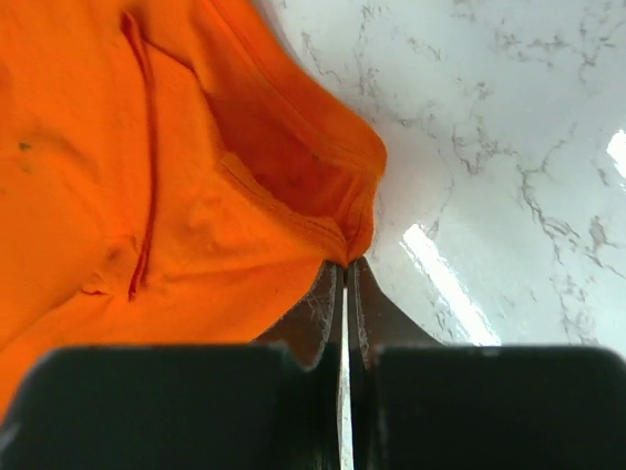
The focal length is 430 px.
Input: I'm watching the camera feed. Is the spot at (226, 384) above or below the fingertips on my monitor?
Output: below
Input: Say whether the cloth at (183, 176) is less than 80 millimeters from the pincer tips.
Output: no
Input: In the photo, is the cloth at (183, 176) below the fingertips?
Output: no
